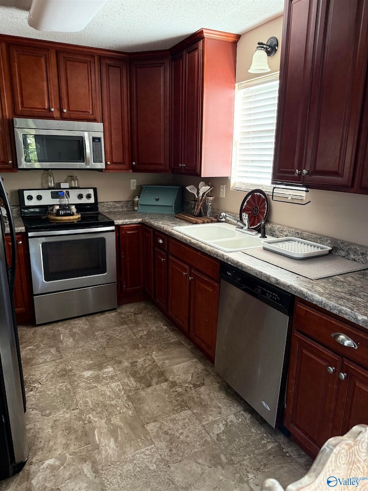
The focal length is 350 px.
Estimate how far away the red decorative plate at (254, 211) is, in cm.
266.2
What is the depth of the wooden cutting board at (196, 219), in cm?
302.7
